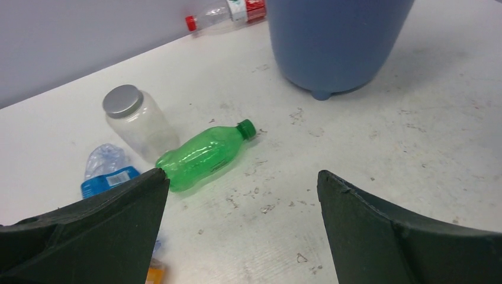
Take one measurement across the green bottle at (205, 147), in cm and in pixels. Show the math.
Actual span ≈ 6.1 cm
Endpoints: (198, 134), (219, 169)
Apparent span = √((219 - 198)² + (169 - 134)²) = 41 px
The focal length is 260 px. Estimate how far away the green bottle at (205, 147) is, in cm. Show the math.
Depth = focal length × actual span / apparent span = 260 × 6.1 / 41 = 38.7 cm
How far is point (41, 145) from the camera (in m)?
0.492
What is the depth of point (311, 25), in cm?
33.2
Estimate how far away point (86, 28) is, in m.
0.527
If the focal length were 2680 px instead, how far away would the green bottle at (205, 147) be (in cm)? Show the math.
Depth = focal length × actual span / apparent span = 2680 × 6.1 / 41 = 398.7 cm
